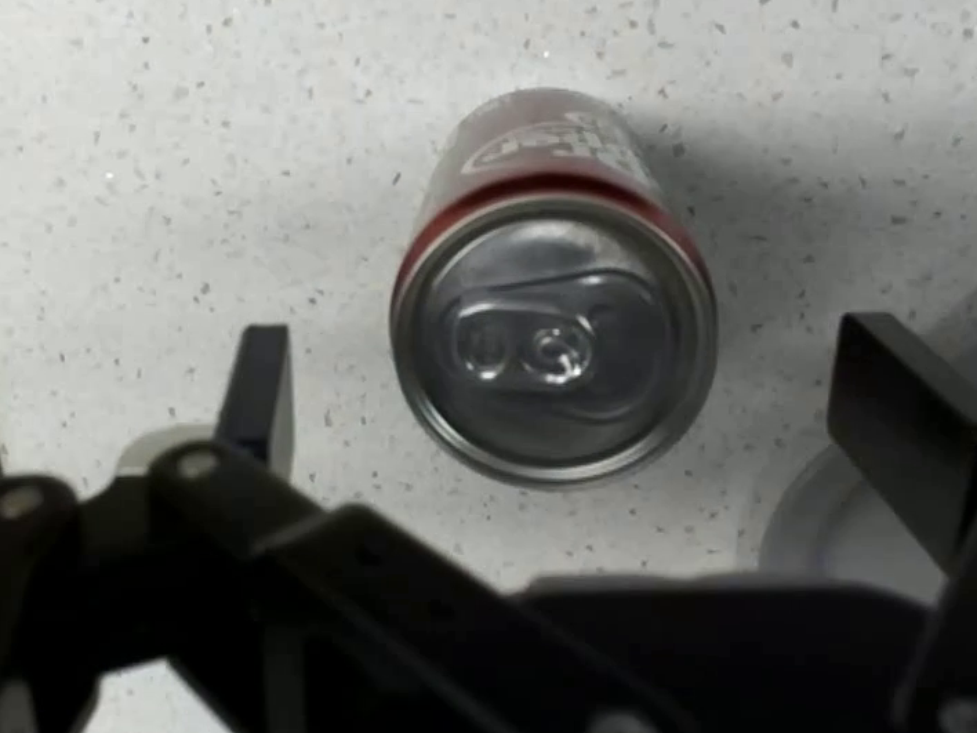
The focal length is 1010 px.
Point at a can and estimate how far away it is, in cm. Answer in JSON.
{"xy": [551, 303], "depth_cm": 16.9}
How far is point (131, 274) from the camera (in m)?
0.291
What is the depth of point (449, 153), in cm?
23.3
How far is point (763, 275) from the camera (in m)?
0.267
